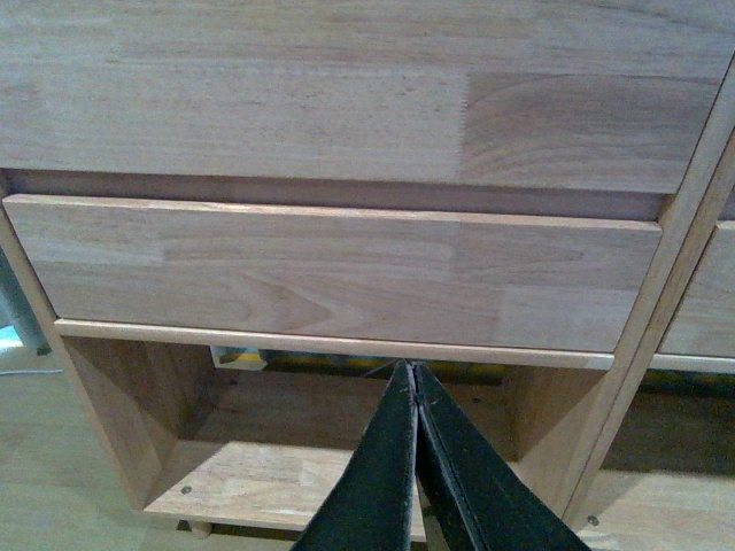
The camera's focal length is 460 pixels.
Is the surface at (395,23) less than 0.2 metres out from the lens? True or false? False.
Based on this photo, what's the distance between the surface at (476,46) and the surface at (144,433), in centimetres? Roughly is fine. 65 centimetres.
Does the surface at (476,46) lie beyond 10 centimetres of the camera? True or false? True.
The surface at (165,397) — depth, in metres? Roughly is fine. 0.71 metres.
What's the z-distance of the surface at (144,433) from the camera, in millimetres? 657 millimetres.
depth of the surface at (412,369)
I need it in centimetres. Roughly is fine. 9 centimetres.
